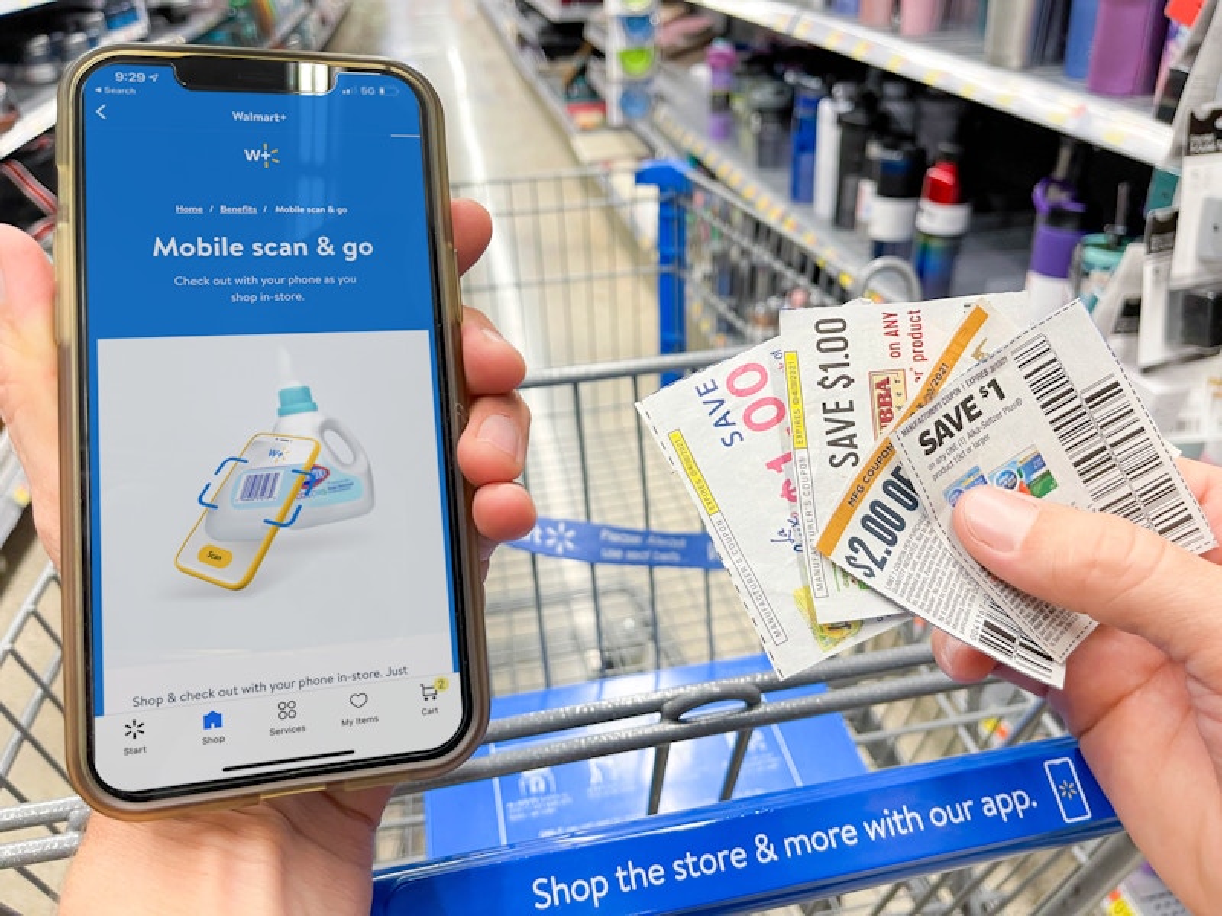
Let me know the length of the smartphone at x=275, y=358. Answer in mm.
168 mm.
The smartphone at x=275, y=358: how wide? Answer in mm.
92 mm.
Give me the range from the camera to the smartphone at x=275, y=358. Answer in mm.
259 mm.
